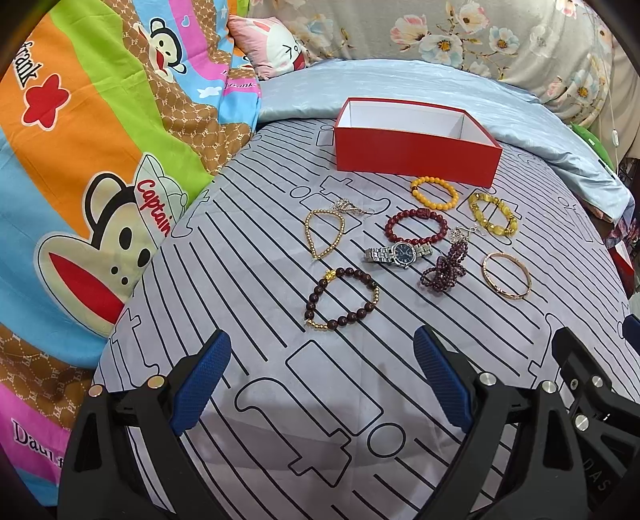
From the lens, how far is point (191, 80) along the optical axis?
1.366ft

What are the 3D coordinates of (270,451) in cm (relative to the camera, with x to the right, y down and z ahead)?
(-3.4, 13.1, 12.9)

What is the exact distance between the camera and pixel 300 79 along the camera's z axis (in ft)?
2.240

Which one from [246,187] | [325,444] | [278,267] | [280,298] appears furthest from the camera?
[246,187]

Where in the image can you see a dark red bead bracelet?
(416,226)

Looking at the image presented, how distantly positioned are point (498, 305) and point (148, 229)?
39.7cm

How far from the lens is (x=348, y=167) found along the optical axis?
32.1 centimetres

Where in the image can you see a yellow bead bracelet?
(493, 214)

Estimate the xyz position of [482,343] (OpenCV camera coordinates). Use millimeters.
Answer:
(133, 69, 161)

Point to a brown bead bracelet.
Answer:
[342, 298]

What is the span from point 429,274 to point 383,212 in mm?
93

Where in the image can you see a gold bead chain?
[323,234]

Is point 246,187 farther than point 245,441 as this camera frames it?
Yes

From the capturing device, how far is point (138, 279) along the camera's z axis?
0.784 feet

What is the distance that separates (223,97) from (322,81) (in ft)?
1.053

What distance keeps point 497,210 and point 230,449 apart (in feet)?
1.245

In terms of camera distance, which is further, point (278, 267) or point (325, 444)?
point (278, 267)

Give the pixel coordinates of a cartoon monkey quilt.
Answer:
(80, 180)

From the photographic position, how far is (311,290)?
8.36 inches

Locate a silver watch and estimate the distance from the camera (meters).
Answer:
[400,252], 0.219 meters

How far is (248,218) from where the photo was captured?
27.8 centimetres

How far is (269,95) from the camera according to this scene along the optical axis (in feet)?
1.819

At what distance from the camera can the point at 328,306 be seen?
0.660ft
